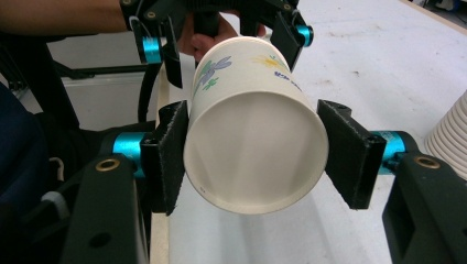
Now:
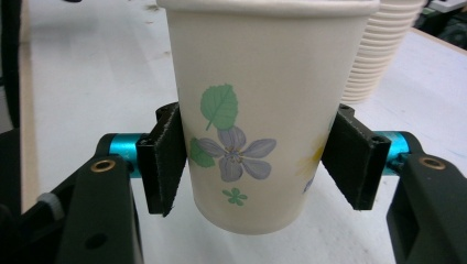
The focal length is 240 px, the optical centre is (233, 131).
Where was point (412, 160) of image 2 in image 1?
on the gripper
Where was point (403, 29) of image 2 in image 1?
out of view
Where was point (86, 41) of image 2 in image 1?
hidden
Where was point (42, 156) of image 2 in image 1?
hidden
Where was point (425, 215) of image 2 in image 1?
on the gripper
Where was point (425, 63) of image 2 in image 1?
out of view
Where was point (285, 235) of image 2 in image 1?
out of view
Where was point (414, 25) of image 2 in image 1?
out of view
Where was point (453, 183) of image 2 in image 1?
on the gripper
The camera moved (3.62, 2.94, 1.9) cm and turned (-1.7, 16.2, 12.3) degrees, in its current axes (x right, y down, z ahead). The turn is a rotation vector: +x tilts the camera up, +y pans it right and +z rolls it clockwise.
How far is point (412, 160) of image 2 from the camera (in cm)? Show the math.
Match in image 1: it moves with the camera, so can't triangulate
Estimated depth ≈ 6.8 cm
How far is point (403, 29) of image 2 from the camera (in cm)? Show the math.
Match in image 1: out of view, so can't triangulate
Estimated depth ≈ 19.3 cm
